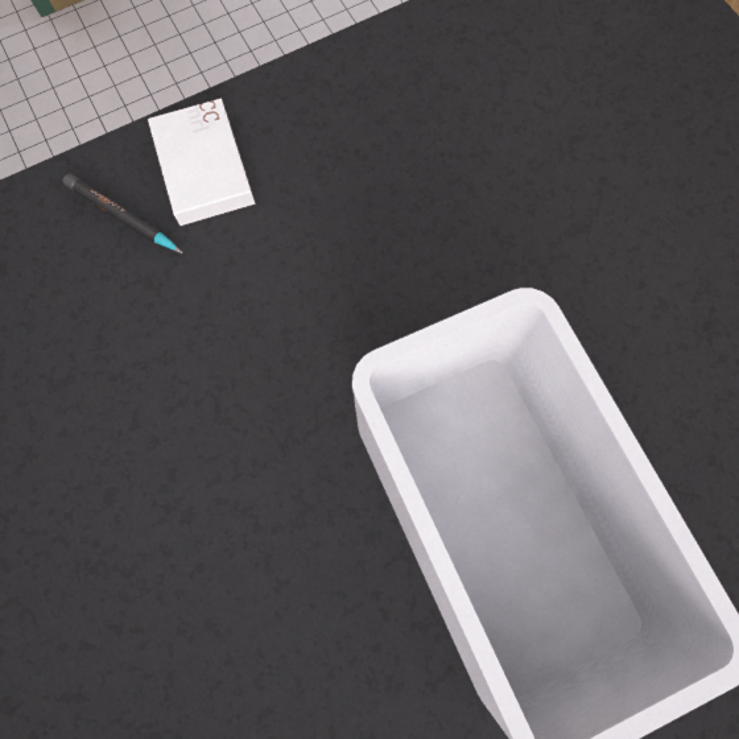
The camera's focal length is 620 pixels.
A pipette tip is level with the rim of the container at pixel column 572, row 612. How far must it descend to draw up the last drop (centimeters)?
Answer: 8
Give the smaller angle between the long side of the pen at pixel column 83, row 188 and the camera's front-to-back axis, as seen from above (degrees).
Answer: 54
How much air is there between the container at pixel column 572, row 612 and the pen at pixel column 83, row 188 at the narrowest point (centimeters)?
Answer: 14
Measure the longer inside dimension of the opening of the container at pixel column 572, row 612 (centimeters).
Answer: 15
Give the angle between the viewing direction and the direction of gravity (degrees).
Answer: 17
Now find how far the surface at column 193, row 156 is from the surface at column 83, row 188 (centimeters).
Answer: 7
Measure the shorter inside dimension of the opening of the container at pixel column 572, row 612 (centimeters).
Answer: 8
